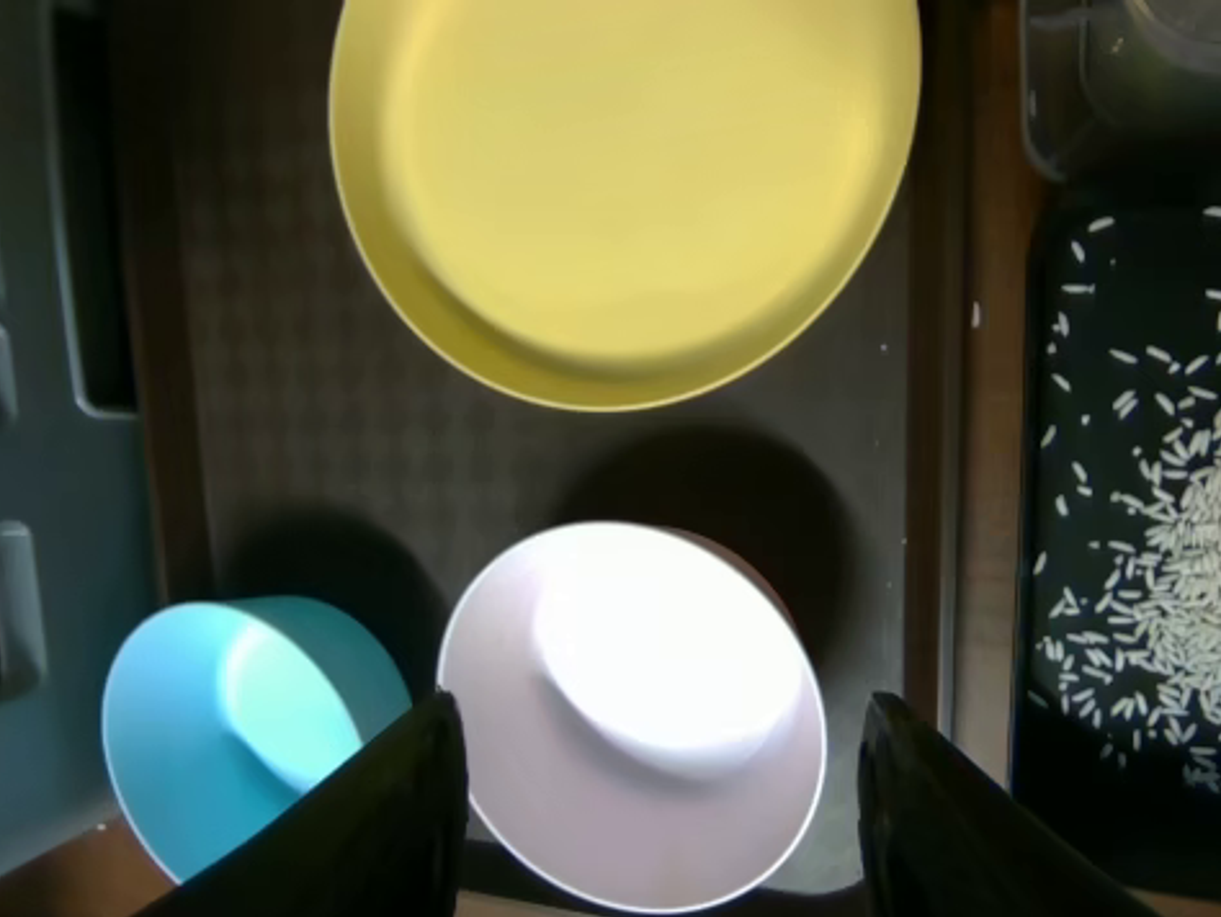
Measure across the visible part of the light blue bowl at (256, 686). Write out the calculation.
True size ~ 10.9 cm
Edge pixels: (117, 795), (340, 613)
Size in the image = sqrt((340 - 117)**2 + (795 - 613)**2) = 288 px
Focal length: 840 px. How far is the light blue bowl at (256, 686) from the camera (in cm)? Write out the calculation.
Depth = focal length * true size / size in the image = 840 * 10.9 / 288 = 31.8 cm
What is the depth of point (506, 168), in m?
0.276
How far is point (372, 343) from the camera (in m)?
0.302
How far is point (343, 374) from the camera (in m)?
0.307
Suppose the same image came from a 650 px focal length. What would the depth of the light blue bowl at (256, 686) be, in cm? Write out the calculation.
Depth = focal length * true size / size in the image = 650 * 10.9 / 288 = 24.6 cm
